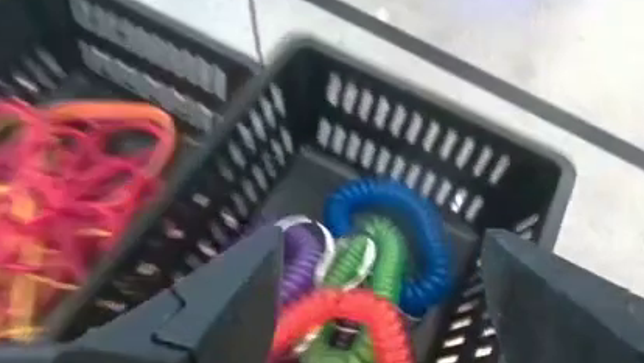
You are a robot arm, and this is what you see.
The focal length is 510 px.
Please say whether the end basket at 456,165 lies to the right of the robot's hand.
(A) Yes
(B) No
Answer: A
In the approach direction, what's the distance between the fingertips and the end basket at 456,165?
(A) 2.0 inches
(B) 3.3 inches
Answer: B
